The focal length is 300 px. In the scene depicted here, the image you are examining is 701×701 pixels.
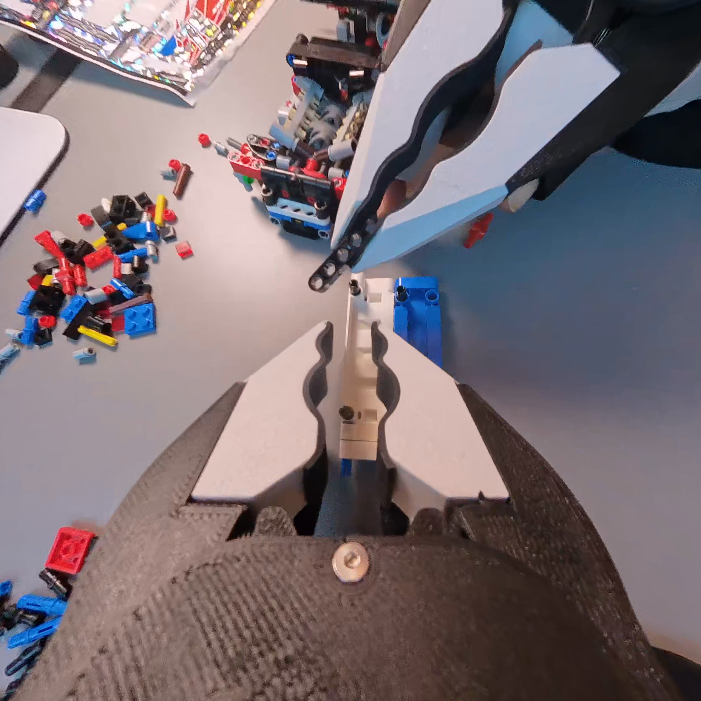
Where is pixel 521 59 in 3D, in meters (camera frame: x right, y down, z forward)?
(0.055, -0.093, 0.098)

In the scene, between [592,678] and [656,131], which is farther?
[656,131]

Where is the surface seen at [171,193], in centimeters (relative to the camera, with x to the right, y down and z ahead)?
(-12.0, -10.5, 20.8)

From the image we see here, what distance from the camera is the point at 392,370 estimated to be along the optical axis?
3.96 inches

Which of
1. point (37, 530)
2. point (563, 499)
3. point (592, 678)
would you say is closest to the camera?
point (592, 678)

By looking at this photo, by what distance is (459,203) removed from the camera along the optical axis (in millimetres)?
110

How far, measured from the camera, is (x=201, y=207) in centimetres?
20.4

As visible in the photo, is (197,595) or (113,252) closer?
(197,595)

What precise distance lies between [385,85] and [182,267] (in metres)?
0.148

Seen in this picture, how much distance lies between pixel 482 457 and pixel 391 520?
8.8cm

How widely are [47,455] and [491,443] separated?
0.214 m

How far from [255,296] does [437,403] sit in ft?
0.437

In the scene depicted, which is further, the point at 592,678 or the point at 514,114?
the point at 514,114

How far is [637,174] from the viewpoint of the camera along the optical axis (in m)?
0.189

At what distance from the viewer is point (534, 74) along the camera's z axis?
0.322 feet

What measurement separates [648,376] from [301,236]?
0.204m

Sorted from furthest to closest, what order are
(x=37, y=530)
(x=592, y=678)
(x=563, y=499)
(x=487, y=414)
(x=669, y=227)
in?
(x=669, y=227) → (x=37, y=530) → (x=487, y=414) → (x=563, y=499) → (x=592, y=678)

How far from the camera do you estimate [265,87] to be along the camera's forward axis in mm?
234

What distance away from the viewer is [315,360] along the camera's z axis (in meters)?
0.104

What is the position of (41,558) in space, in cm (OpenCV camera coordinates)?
(-14.7, 9.9, 14.5)

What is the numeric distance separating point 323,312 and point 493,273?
101 millimetres

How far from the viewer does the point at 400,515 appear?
0.141 m

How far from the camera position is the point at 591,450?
0.144m
